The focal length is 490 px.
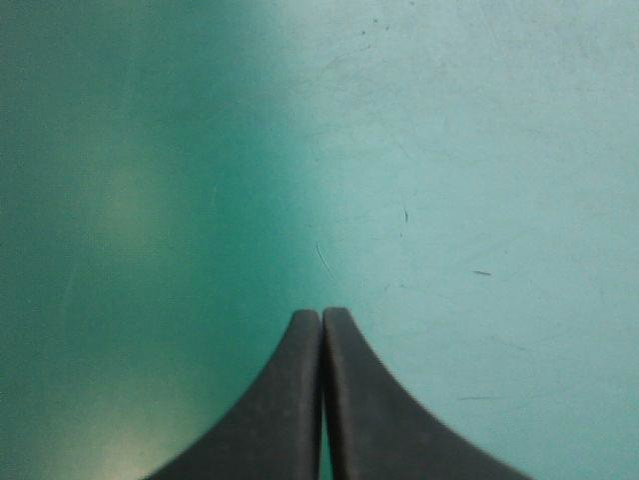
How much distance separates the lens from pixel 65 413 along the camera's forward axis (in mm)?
254

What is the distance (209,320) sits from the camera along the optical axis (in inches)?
10.59

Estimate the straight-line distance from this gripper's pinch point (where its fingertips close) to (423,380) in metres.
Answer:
0.150

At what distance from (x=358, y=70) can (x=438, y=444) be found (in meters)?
0.294

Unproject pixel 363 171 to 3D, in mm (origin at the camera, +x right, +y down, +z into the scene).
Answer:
(29, -27, 300)

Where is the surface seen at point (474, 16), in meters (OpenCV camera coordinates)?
(0.110, -0.138, 0.344)

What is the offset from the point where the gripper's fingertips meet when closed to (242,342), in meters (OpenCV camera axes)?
(-0.041, 0.036, 0.143)

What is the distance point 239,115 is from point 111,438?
0.198m

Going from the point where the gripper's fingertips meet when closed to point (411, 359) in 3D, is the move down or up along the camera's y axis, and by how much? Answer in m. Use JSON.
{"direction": "down", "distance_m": 0.043}

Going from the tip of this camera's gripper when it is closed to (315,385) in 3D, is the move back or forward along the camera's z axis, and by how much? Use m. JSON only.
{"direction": "back", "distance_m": 0.032}

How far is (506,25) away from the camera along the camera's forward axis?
0.340 m

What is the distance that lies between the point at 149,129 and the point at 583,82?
28.0cm

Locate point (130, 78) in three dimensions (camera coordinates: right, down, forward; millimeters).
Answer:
(-126, -94, 339)

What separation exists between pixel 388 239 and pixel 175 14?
0.228m

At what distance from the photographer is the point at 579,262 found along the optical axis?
270mm

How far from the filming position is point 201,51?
1.134 ft

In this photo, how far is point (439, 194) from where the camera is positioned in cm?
29.1

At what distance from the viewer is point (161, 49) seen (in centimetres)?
34.8

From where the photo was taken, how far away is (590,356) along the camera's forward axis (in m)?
0.251

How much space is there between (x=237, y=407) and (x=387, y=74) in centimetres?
28.6

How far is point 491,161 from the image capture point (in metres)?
0.298

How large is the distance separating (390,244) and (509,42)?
168mm
